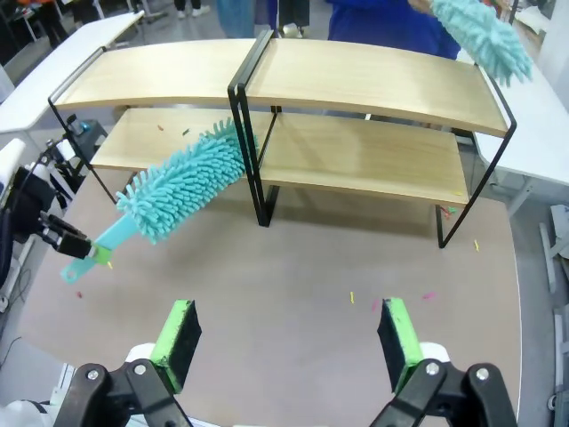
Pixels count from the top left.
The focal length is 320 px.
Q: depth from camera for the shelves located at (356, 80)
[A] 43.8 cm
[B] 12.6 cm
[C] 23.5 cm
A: [A] 43.8 cm
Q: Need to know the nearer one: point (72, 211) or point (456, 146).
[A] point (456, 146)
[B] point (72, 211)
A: [A] point (456, 146)
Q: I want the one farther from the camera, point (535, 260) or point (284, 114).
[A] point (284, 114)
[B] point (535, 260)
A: [B] point (535, 260)
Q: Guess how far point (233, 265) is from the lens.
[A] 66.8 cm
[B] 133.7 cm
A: [A] 66.8 cm
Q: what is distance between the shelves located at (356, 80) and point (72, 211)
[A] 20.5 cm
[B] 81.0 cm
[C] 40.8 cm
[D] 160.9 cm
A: [B] 81.0 cm
